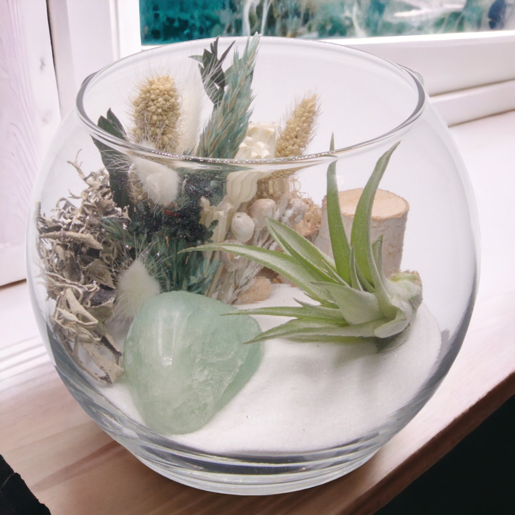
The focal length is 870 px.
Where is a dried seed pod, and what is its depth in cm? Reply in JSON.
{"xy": [157, 112], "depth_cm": 29.9}
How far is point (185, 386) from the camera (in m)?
0.27
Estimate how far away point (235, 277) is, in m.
0.27
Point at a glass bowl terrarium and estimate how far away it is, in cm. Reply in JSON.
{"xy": [252, 259], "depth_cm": 25.8}
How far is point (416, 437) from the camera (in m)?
0.34
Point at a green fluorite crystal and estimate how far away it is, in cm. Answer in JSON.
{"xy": [187, 359], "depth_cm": 26.4}
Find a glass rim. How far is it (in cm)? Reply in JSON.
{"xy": [250, 162], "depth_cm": 23.7}
